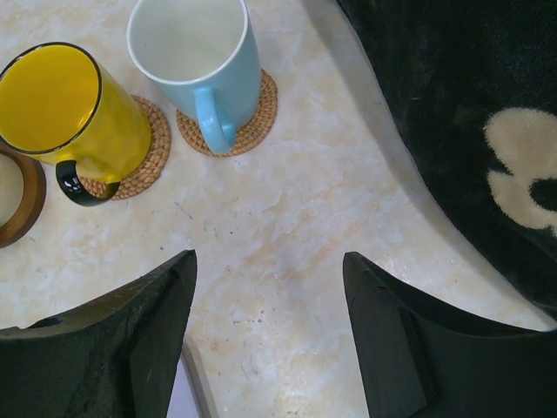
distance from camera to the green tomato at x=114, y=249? I don't see the green tomato anywhere in the frame.
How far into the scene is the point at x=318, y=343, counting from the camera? The camera is 27.5 cm from the point at x=318, y=343.
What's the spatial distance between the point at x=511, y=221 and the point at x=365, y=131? Around 13.9 cm.
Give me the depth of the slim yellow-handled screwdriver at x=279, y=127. I don't see the slim yellow-handled screwdriver anywhere in the frame.
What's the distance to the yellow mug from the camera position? Approximately 29.5 cm.
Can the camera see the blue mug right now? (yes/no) yes
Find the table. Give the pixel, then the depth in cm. x=287, y=226, 29.7 cm
